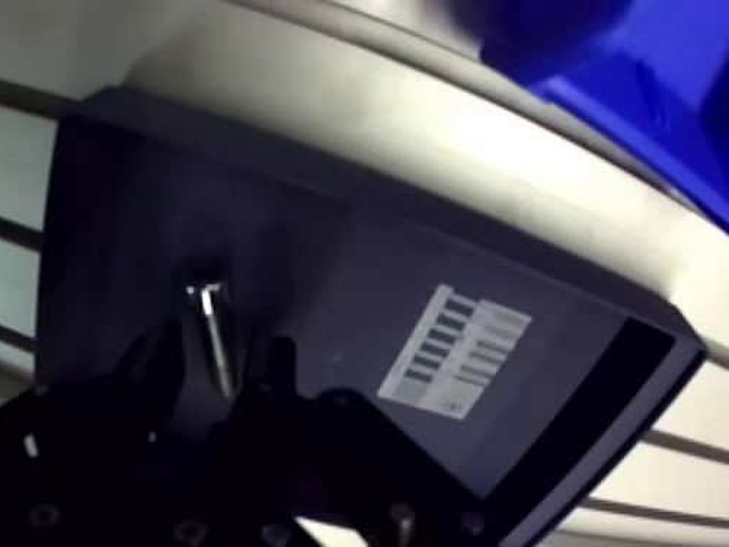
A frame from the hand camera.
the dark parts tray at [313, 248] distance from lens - 169 millimeters
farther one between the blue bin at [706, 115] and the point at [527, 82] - the blue bin at [706, 115]
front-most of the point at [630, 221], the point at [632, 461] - the point at [630, 221]
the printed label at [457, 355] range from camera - 189 millimeters
